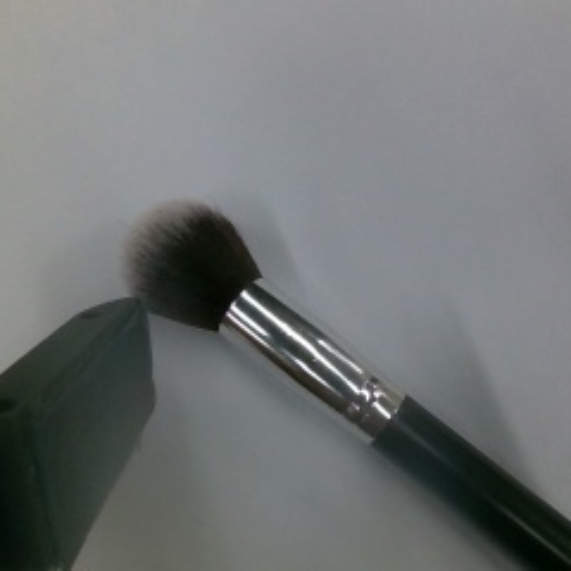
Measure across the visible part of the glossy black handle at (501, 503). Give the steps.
Physical size ≈ 1.4 cm
Endpoints: (484, 526), (517, 483)
Size in pixels = √((517 - 484)² + (526 - 483)²) = 54 px
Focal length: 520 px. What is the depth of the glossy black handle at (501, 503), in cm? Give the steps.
Depth = focal length · physical size / size in pixels = 520 · 1.4 / 54 = 13.5 cm
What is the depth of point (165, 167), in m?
0.168
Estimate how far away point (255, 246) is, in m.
0.161
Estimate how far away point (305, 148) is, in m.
0.168
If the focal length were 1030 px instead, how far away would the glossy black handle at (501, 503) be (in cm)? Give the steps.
Depth = focal length · physical size / size in pixels = 1030 · 1.4 / 54 = 26.7 cm
